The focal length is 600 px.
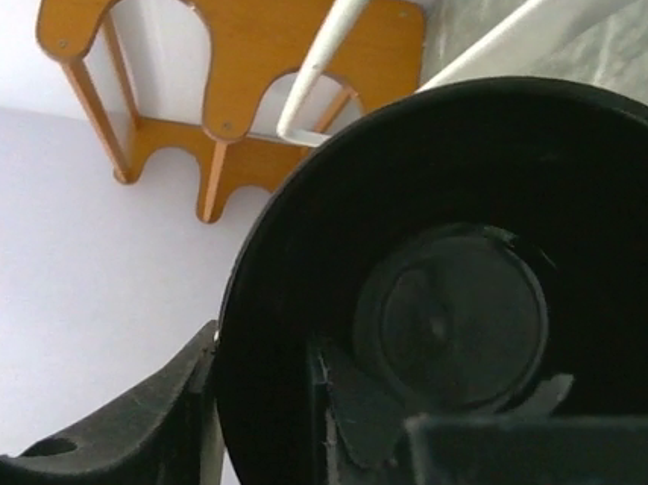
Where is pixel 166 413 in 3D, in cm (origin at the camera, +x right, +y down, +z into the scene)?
(-2.3, 2.4, 8.4)

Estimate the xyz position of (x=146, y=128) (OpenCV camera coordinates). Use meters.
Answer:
(-0.283, -0.182, 0.940)

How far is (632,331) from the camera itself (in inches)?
5.82

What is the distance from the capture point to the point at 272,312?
14.4cm

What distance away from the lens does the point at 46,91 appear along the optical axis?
0.848 metres

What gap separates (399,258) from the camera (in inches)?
6.71

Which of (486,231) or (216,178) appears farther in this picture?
(216,178)

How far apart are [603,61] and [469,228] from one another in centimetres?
15.4

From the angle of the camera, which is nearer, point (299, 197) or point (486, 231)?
point (299, 197)

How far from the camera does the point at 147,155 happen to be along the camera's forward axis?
0.940 m

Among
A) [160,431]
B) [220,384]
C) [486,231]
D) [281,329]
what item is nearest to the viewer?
[160,431]

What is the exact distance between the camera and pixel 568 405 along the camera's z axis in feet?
0.520

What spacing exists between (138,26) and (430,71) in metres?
0.330

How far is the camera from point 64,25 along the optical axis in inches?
18.04

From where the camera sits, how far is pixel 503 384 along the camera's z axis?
0.544 feet

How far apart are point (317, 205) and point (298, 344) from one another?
36mm

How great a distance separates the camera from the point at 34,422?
900 millimetres

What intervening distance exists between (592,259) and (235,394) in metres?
0.095

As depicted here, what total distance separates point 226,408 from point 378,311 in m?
0.061

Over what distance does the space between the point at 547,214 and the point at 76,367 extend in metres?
0.911

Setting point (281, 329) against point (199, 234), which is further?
point (199, 234)

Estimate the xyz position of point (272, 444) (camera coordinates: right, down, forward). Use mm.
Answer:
(-12, 46, 134)

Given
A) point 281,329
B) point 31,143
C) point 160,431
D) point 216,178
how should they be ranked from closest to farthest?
1. point 160,431
2. point 281,329
3. point 216,178
4. point 31,143
